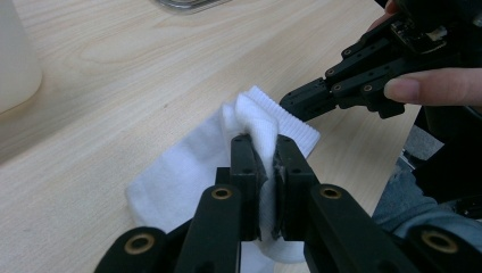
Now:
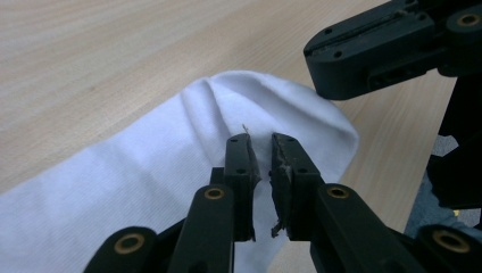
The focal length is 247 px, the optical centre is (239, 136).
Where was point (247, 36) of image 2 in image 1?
[258, 71]
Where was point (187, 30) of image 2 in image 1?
[218, 68]
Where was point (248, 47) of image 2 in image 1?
[259, 78]
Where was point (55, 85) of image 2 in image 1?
[145, 105]
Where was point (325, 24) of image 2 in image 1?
[315, 59]
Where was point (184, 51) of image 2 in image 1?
[217, 82]
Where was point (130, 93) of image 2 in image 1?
[186, 109]
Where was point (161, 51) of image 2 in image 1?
[203, 82]
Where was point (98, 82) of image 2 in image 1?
[168, 102]
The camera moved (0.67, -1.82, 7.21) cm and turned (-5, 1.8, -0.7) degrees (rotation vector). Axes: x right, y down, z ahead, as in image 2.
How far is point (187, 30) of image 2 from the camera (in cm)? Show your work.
In image 1: (218, 68)
Lens distortion: small
Corrected for the turn = (218, 68) rotated by (5, -1.8, 0.7) degrees = (210, 44)
Parallax in x = 210 - 187 = 23 px
Pixels from centre = 210 - 239 = -29 px
Depth = (focal length * move right - pixels from centre * move ahead) / parallax = (247 * 0.67 - (-29) * 7.21) / 23 = (165.49 - (-209.09)) / 23 = 374.58 / 23 = 16.3 cm
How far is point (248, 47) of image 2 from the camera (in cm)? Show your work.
In image 1: (259, 78)
Lens distortion: small
Corrected for the turn = (259, 78) rotated by (5, -1.8, 0.7) degrees = (252, 55)
Parallax in y = 55 - 47 = 8 px, too small to triangulate
Depth by eye ≈ 17.0 cm
